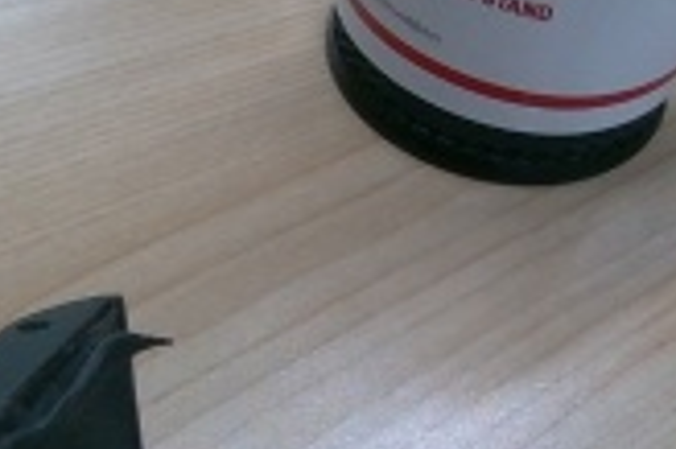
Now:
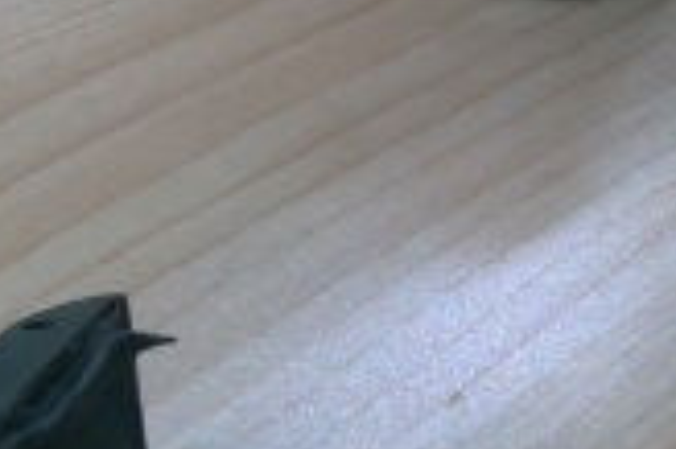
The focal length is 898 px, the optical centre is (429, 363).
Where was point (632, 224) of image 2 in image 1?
[583, 375]
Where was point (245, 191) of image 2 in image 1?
[268, 344]
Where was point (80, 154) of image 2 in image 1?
[134, 311]
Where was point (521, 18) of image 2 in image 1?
[493, 202]
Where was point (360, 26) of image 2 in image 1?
[362, 208]
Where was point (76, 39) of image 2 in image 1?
[131, 215]
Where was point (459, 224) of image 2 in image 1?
[442, 373]
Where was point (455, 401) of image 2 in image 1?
out of view
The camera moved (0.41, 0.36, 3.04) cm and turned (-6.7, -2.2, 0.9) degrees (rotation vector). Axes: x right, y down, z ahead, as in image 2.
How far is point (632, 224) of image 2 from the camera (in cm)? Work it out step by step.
Match in image 1: (583, 375)
Lens distortion: small
With the camera's turn undone = (583, 375) rotated by (6.7, 2.2, -0.9) degrees = (619, 267)
Disparity in y = 267 - 224 = 43 px
Pixels from centre = 267 - 363 = -96 px
Depth = (focal length × move down - pixels from centre × move ahead) / disparity = (898 × 0.36 - (-96) × 3.04) / 43 = (323.28 - (-291.84)) / 43 = 615.12 / 43 = 14.3 cm
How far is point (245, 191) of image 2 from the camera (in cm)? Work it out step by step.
Match in image 1: (268, 344)
Lens distortion: small
With the camera's turn undone = (268, 344) rotated by (6.7, 2.2, -0.9) degrees = (301, 241)
Disparity in x = 301 - 245 = 56 px
Pixels from centre = 301 - 429 = -128 px
Depth = (focal length × move right - pixels from centre × move ahead) / disparity = (898 × 0.41 - (-128) × 3.04) / 56 = (368.18 - (-389.12)) / 56 = 757.3 / 56 = 13.5 cm
